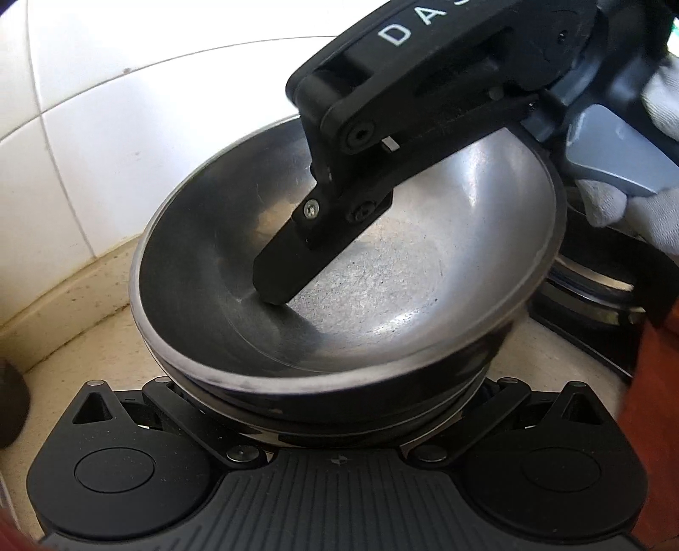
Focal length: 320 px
Prompt: Depth reading at point <346, 427>?
Response: 5.9 cm

Prompt: Using depth, how far is point <235, 283> from point <262, 223>?
Response: 3.4 cm

Prompt: Depth order question: does point <138, 157> come after point <262, 223> going away from the camera? Answer yes or no.
Response: yes

Prompt: what is distance of point <295, 59> to the camera
Response: 31.5 cm

Prompt: How far away from the viewer does point <292, 197> sit?
Response: 15.5 cm

Prompt: Give me the depth of point <235, 283>.
Response: 13.3 cm

Prompt: How far is point <138, 157> away from point <346, 427>?
Response: 32.1 cm

Prompt: Is point <340, 442> less than 4 cm away from where the picture was taken? Answer yes or no.
Response: no

